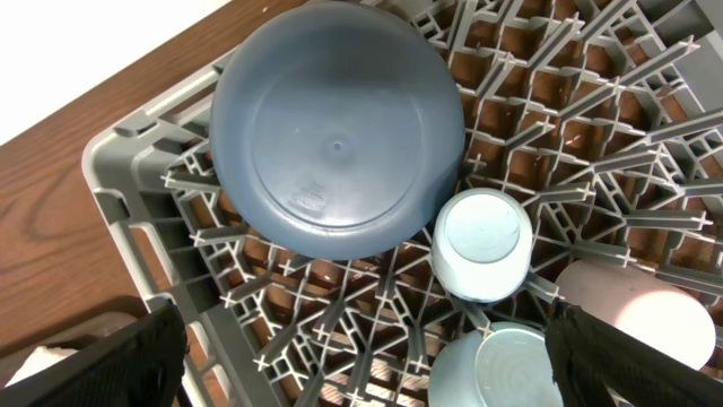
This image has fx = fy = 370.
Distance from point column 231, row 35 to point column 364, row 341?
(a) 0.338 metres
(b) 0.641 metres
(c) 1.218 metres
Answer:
a
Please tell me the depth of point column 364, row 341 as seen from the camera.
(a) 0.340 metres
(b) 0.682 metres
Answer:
a
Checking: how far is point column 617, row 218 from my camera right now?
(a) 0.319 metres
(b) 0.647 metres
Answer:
a
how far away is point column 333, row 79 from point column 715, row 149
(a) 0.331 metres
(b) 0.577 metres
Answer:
a
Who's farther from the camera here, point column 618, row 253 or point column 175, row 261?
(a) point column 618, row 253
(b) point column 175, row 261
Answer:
b
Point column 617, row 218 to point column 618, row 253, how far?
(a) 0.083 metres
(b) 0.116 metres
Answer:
a
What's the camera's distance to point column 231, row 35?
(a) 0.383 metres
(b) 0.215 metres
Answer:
a
